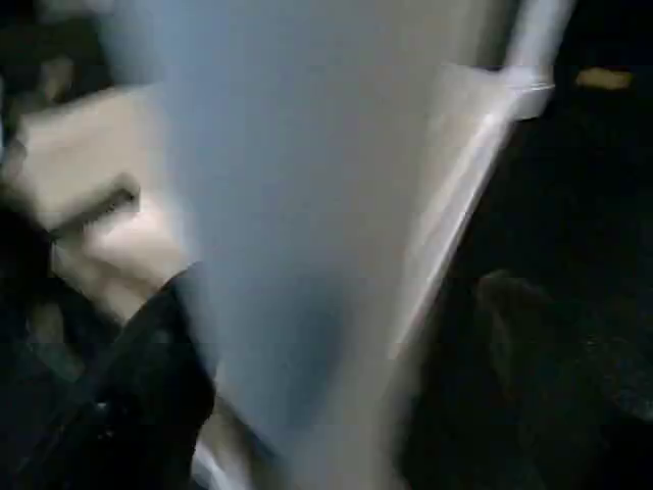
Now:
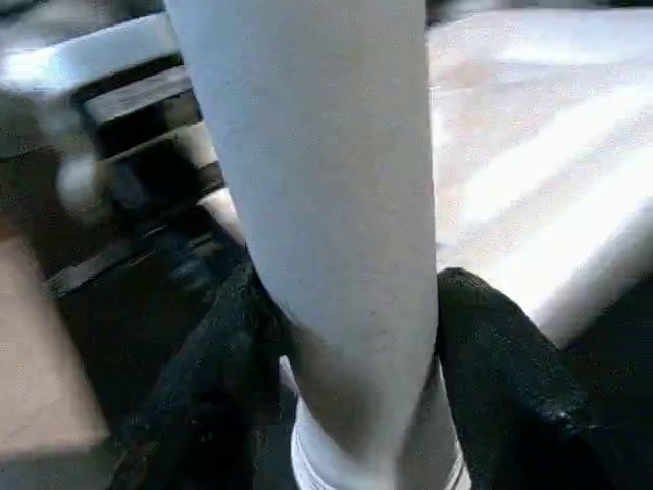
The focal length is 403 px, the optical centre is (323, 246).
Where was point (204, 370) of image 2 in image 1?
on the gripper
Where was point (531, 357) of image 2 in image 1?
on the gripper
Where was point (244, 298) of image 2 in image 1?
on the gripper
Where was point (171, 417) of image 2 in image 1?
on the gripper
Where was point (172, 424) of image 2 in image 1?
on the gripper
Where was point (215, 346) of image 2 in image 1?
on the gripper
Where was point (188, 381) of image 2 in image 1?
on the gripper
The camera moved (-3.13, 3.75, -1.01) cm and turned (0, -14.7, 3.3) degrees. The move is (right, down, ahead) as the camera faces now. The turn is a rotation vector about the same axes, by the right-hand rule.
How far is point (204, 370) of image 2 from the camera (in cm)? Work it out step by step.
In image 1: it moves with the camera, so can't triangulate
Depth by eye ~ 6.9 cm
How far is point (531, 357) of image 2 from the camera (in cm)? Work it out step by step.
In image 1: it moves with the camera, so can't triangulate
Depth by eye ~ 6.8 cm
